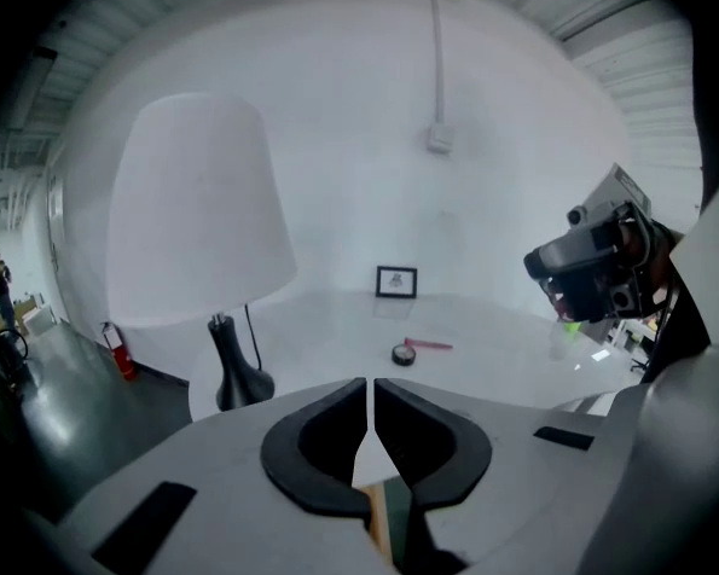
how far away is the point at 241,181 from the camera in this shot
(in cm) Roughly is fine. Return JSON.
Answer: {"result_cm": 12}
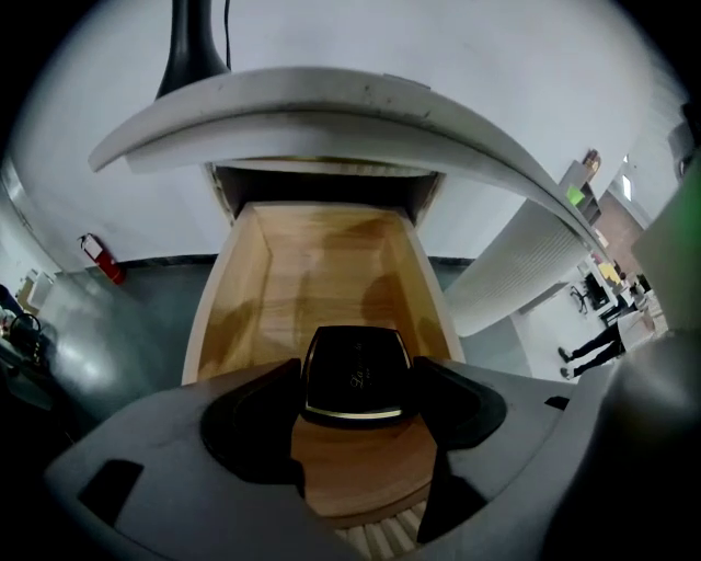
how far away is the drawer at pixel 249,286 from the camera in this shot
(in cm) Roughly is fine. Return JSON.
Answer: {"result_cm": 19}
